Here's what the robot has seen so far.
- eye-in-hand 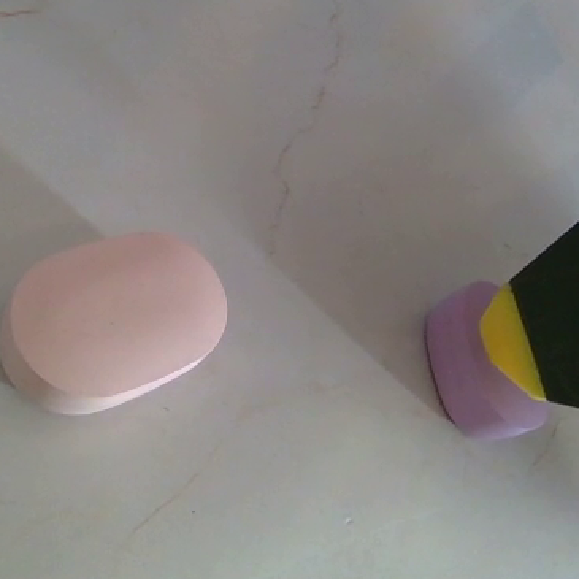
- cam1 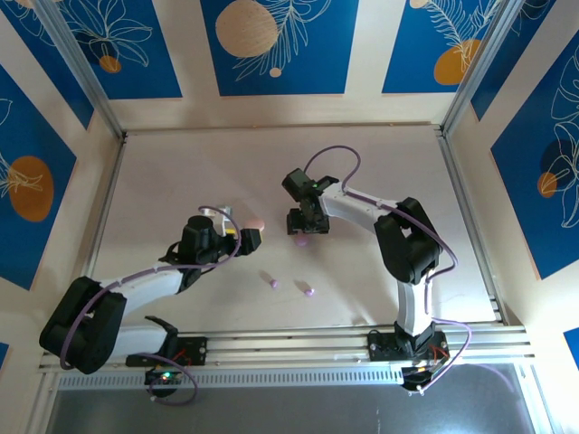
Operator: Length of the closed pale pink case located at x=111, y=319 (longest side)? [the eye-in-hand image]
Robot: 6.0 cm
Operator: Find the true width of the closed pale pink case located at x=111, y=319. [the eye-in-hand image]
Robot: 4.1 cm
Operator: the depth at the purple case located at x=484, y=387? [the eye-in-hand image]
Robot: 22.0 cm
